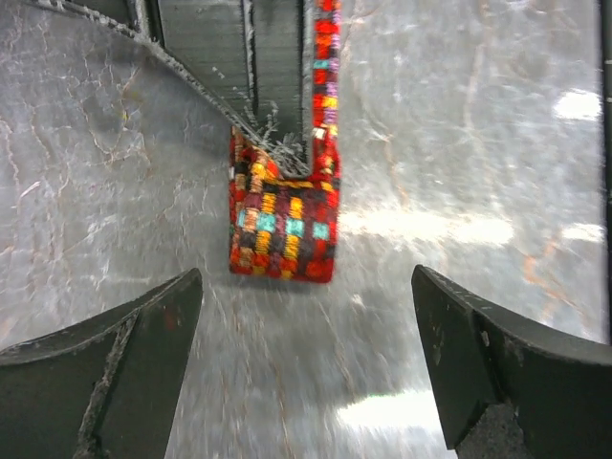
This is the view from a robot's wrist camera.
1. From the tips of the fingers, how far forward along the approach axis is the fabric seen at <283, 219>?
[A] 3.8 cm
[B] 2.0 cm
B
